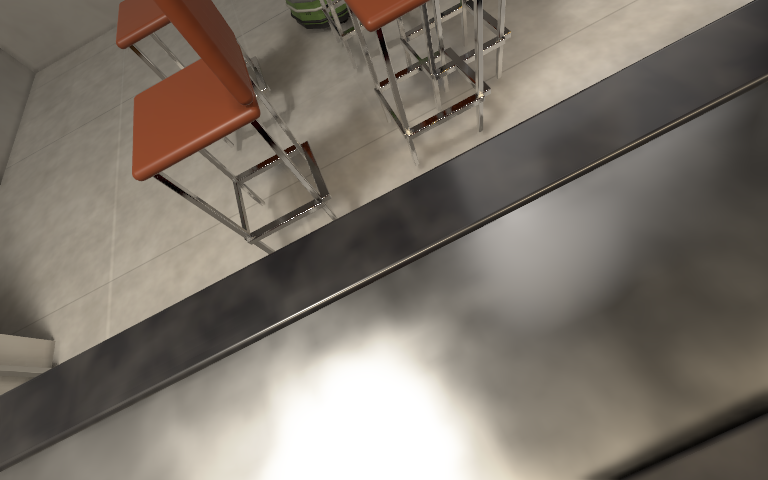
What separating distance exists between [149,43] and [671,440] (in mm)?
4319

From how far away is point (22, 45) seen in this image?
3386 millimetres

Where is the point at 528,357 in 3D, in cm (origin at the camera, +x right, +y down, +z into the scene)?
(9.0, 7.3, 20.1)

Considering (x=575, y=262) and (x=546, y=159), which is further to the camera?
(x=546, y=159)

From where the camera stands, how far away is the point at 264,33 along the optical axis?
259.3 centimetres

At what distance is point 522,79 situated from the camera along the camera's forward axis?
1.661m

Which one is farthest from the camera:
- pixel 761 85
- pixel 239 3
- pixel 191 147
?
pixel 239 3

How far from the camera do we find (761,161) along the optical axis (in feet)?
0.697

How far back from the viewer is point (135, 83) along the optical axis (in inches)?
111.56

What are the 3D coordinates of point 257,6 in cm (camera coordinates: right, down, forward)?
(-111.6, -206.0, 283.0)

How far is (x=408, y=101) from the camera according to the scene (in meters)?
1.818

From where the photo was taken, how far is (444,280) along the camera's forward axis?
9.30 inches

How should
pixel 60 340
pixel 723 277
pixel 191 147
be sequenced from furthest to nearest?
pixel 60 340
pixel 191 147
pixel 723 277

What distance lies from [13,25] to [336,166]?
419.1 centimetres

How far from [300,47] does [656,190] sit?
2.669 m

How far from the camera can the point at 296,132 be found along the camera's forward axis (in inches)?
77.39

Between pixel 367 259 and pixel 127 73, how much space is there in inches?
154.05

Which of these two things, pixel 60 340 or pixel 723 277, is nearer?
pixel 723 277

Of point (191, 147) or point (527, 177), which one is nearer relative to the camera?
point (527, 177)

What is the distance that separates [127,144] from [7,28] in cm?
248.0

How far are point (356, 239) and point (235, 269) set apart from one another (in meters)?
1.565

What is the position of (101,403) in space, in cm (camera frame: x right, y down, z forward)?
(-23.4, 13.5, 26.5)

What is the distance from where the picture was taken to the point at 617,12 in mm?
1681
